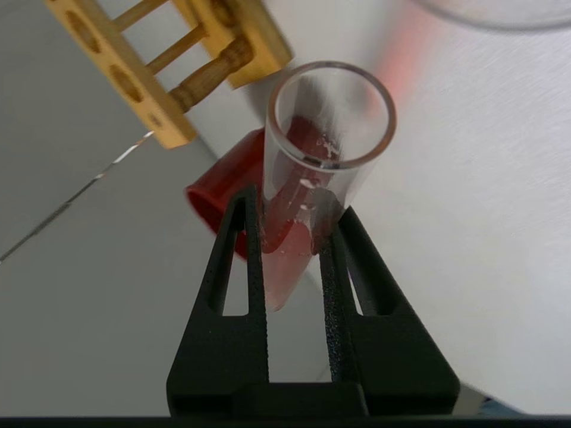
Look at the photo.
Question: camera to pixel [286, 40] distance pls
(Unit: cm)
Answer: 22.5

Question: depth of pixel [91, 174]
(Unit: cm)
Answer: 38.1

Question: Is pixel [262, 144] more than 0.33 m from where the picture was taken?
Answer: no

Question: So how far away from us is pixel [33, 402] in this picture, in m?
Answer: 0.374

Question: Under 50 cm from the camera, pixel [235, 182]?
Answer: yes

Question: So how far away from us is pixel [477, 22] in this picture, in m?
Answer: 0.110

